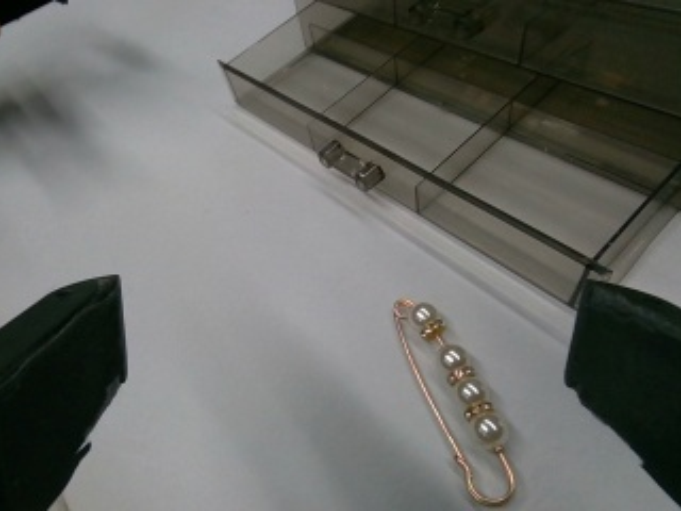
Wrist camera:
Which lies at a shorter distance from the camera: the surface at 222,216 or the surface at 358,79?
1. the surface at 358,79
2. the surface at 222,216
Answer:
2
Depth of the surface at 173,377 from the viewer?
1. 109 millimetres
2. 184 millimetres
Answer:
2
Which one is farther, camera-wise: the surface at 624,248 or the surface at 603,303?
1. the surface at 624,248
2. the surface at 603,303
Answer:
1
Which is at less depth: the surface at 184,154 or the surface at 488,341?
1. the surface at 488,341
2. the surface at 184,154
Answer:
1
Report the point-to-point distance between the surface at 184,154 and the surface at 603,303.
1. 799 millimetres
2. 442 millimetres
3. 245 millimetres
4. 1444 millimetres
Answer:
3
